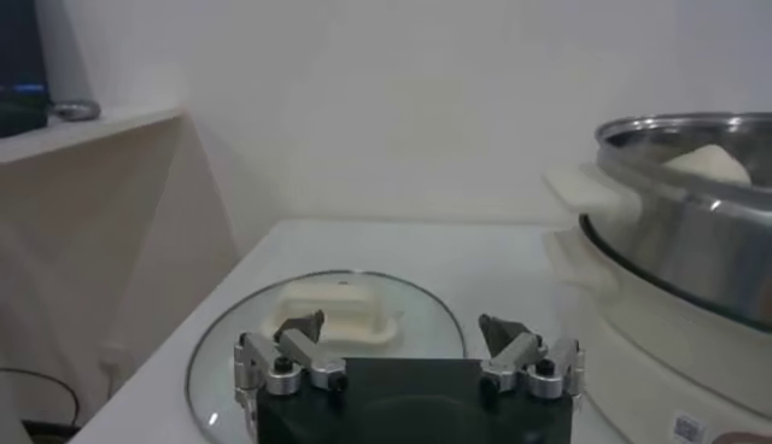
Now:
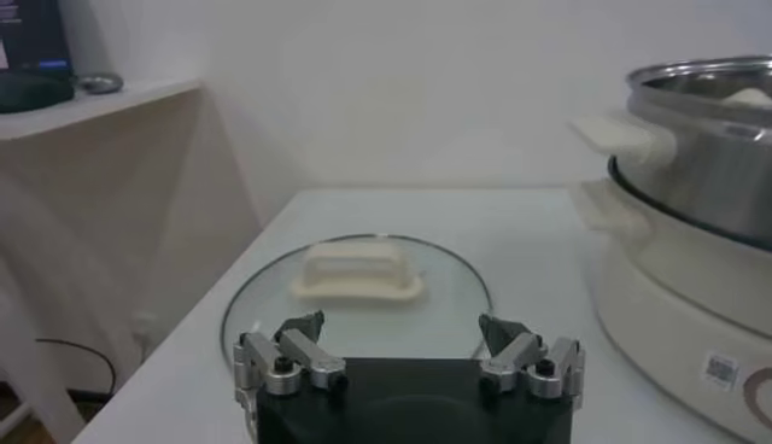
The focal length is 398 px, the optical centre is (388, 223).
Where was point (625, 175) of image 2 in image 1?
[594, 228]
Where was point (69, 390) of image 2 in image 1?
[26, 422]
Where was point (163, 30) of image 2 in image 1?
[146, 58]
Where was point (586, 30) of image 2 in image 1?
[562, 75]
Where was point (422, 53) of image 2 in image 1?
[404, 90]
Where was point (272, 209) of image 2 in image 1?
[250, 238]
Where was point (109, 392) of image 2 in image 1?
[71, 424]
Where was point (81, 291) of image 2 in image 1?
[47, 317]
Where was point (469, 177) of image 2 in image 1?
[449, 212]
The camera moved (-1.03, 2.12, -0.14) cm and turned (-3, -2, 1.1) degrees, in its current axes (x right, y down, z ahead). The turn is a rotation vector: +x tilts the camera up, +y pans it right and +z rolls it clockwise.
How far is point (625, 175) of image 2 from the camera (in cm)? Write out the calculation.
In image 1: (594, 228)
Lens distortion: small
With the camera's turn undone = (594, 228) rotated by (3, 2, -1.1) degrees = (612, 203)
Shift in y = 203 - 175 = 28 px
Pixels from centre = 203 - 223 = -20 px
Depth = (focal length * move down - pixels from centre * move ahead) / shift = (398 * 2.12 - (-20) * (-0.14)) / 28 = (843.76 - 2.8) / 28 = 840.96 / 28 = 30.0 cm
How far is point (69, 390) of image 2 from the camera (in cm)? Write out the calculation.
In image 1: (26, 422)
Lens distortion: small
With the camera's turn undone = (26, 422) rotated by (3, 2, -1.1) degrees = (62, 398)
Shift in y = 398 - 390 = 8 px, too small to triangulate
Depth ~ 119.7 cm
